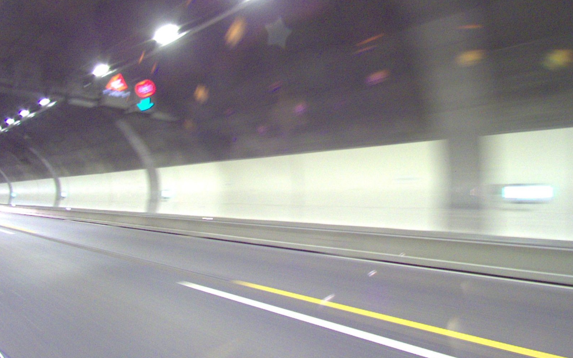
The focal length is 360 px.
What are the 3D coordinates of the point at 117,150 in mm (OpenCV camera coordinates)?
(-12310, -2037, 26169)

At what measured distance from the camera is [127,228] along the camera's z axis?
571 inches

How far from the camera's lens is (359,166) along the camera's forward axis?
13879 millimetres

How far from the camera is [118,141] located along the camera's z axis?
25224mm

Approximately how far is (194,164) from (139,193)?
295 inches

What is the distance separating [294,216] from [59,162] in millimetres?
29289

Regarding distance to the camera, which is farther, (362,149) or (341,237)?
(362,149)

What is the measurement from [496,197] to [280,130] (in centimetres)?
873

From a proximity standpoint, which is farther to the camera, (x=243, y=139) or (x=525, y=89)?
(x=243, y=139)

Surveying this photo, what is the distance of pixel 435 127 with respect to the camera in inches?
459

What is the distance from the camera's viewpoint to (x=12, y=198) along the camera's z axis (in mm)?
50165

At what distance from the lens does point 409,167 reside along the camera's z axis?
12560mm

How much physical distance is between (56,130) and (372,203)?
27007 mm

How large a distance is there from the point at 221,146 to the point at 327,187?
6.76m

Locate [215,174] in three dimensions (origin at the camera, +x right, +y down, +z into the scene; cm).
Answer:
(-397, -25, 1997)

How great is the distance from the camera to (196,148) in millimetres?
20307

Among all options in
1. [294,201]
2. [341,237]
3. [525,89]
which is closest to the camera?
[341,237]

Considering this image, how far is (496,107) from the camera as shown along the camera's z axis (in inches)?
407

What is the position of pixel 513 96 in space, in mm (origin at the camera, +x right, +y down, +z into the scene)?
(6358, -2237, 10006)

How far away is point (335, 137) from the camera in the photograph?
1423cm

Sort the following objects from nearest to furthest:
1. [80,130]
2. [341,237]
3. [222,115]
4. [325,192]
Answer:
[341,237] < [325,192] < [222,115] < [80,130]

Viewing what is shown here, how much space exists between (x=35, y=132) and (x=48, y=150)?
2.93 metres

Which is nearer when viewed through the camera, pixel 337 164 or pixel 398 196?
pixel 398 196
